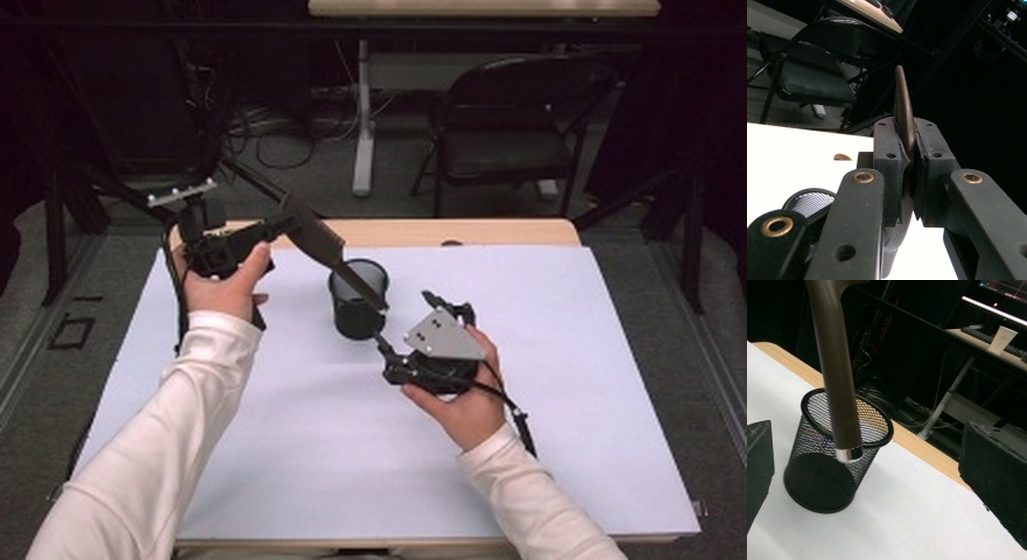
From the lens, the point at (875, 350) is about 203 centimeters away.
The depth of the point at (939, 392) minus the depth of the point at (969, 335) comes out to 51 centimeters.
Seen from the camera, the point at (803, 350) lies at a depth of 145 centimeters.
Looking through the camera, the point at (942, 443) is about 186 centimeters away.
